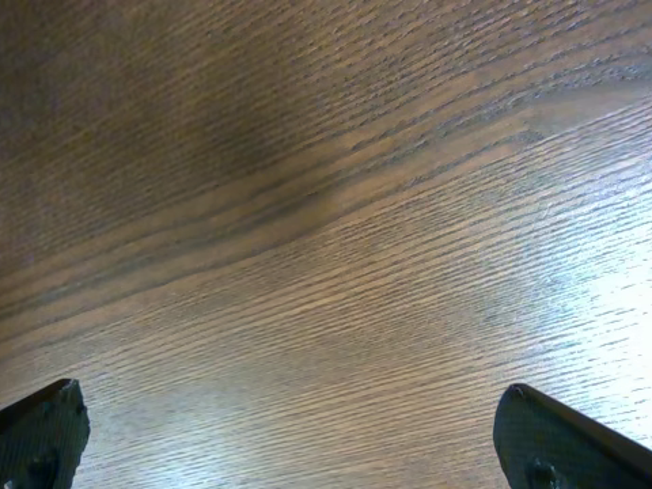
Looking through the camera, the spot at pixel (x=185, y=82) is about 15.5 centimeters away.
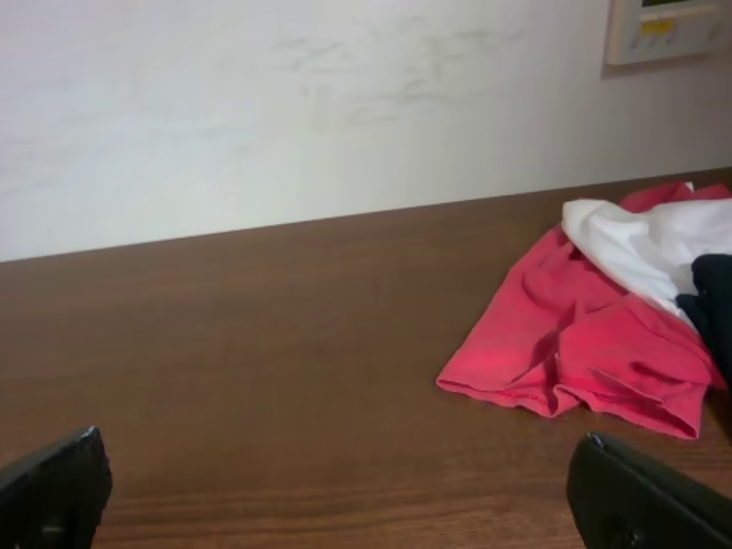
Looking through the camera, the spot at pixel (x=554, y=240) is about 51.7 centimeters away.
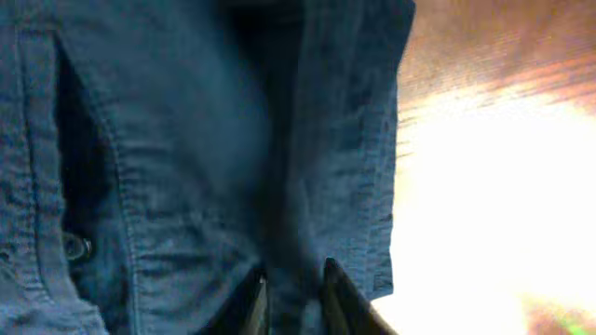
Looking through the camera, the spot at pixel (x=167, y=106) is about 18.1 centimeters away.
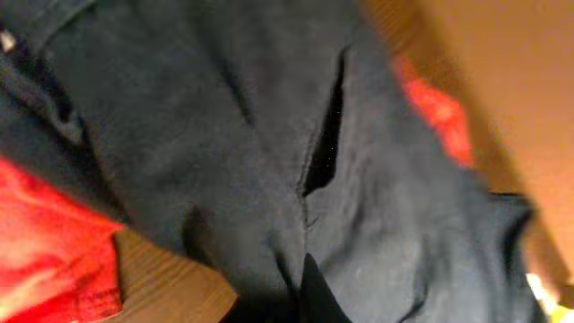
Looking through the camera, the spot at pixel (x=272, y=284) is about 7.0 centimeters away.
